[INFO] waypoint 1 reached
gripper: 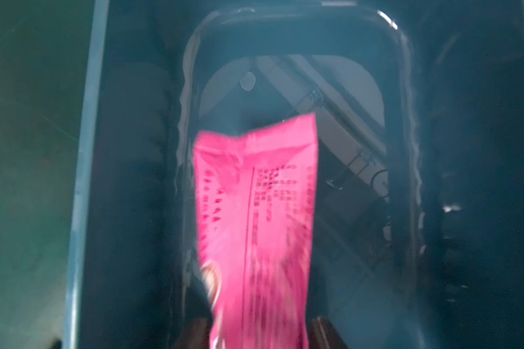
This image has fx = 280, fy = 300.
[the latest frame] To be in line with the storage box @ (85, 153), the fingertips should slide 62 mm to the left.
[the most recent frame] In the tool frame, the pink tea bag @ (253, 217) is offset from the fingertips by 1 mm to the left, 21 mm up and 41 mm forward.
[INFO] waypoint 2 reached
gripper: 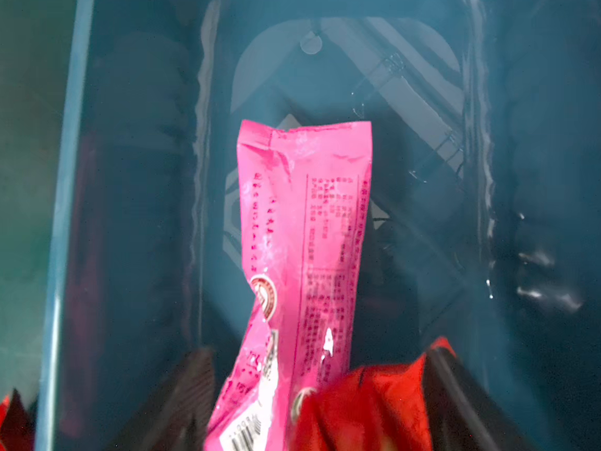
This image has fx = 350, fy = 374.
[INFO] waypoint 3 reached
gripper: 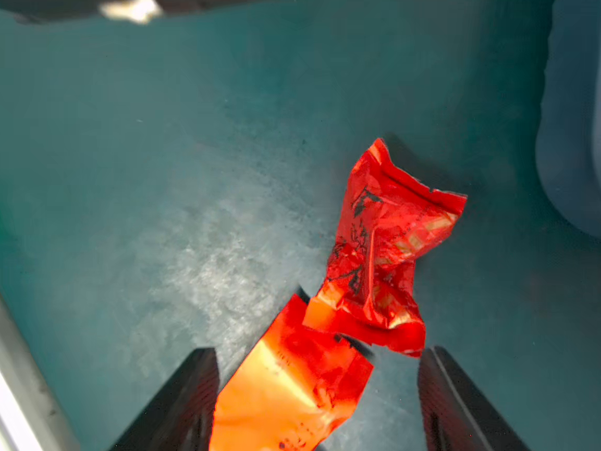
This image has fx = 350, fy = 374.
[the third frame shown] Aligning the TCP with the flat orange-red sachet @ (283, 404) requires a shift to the left.
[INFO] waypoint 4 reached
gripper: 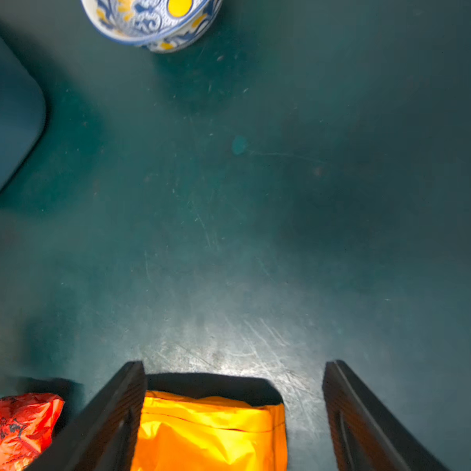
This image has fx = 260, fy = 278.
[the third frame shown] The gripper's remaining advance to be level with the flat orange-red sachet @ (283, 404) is 47 mm.
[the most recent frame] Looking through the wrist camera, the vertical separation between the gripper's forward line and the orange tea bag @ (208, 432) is 116 mm down.
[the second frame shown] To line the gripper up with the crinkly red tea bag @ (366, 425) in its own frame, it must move 20 mm down.
